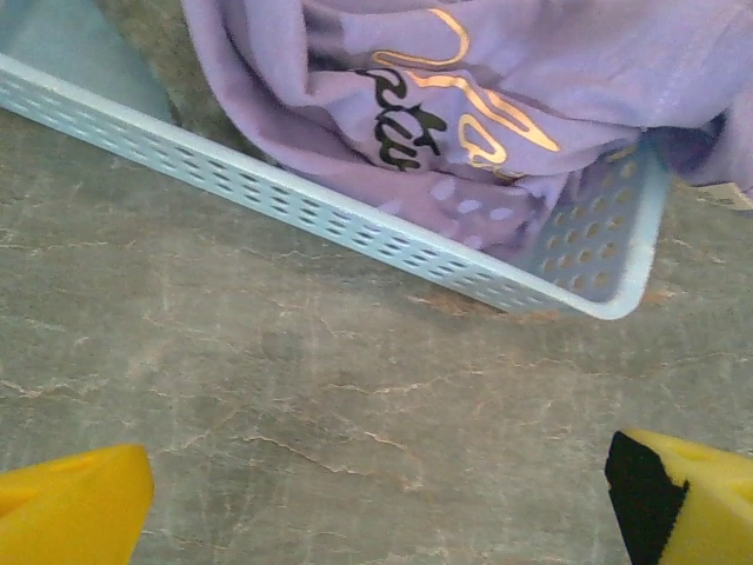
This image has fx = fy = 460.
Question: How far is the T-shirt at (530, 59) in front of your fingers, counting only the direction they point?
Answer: Estimated 5.3 inches.

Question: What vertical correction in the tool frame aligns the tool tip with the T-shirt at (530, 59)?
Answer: You need 2.9 inches up.

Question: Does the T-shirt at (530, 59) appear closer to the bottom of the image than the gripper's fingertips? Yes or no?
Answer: No.

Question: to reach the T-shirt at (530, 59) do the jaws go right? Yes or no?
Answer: yes

